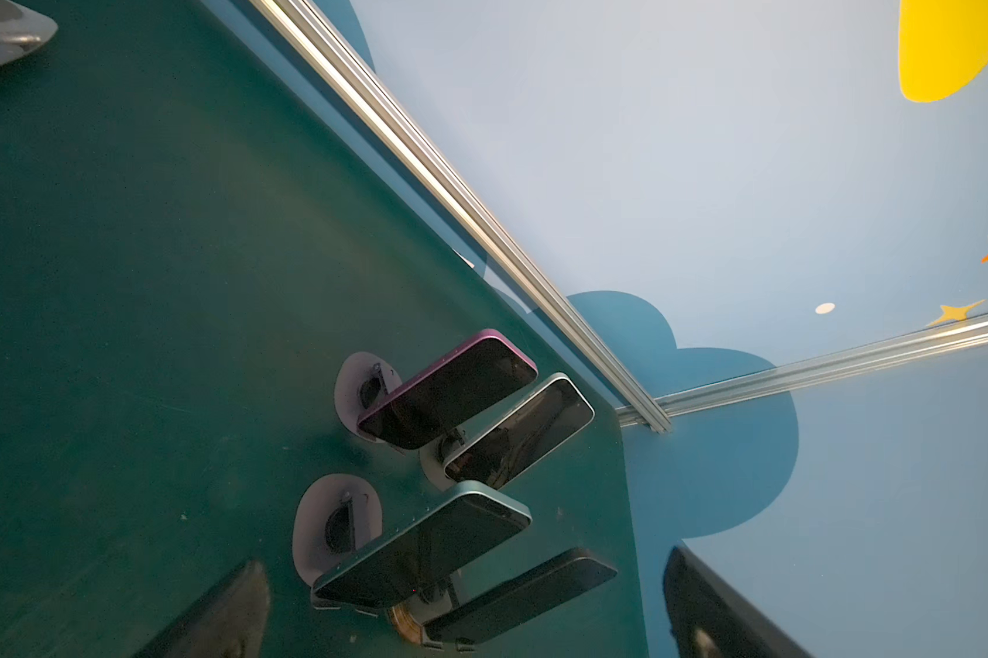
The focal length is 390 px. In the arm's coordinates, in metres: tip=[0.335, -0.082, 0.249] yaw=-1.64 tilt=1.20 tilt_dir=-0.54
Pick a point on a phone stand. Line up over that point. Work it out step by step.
Phone stand: at (368, 378)
Where the gripper would land: (146, 587)
Gap right in the image ≈ 0.126 m
Gap up in the image ≈ 0.164 m
Image right, in the arm's axes = (cos(yaw), sin(yaw)) = (cos(-1.64), sin(-1.64)) = (-0.069, -0.998)
Image up, in the arm's axes = (-sin(yaw), cos(yaw)) = (0.998, -0.069)
Move = gap right × image right + gap up × image up = 0.126 × (-0.069, -0.998) + 0.164 × (0.998, -0.069) = (0.155, -0.137) m
Goal = tip + move = (0.335, -0.082) + (0.155, -0.137) = (0.490, -0.219) m
Length of the move = √(0.155² + (-0.137)²) = 0.207 m
Lined up to begin with (within 0.02 m)? 0.207 ≥ 0.02, so no
